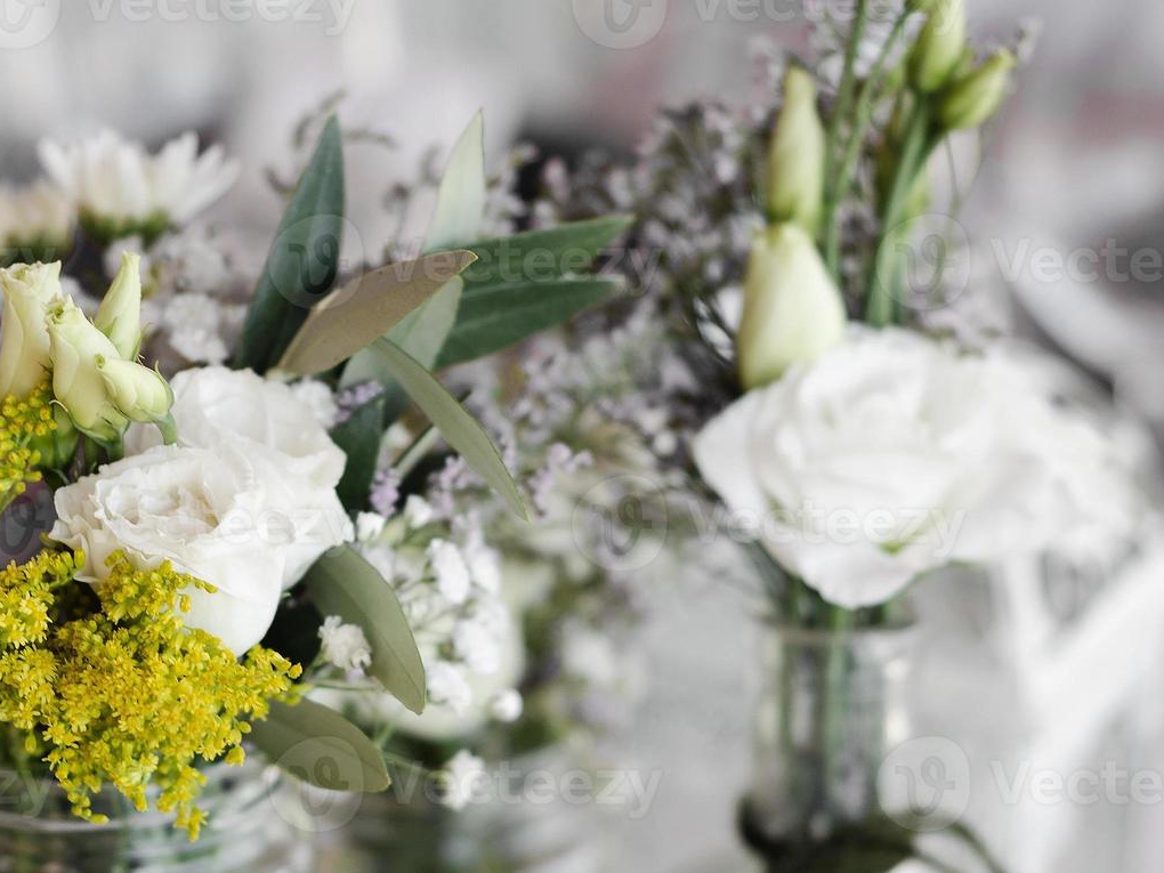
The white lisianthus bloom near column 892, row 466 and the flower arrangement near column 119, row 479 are 160 millimeters apart.
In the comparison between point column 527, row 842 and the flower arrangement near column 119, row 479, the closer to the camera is the flower arrangement near column 119, row 479.
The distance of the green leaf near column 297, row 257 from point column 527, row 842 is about 235 millimeters.
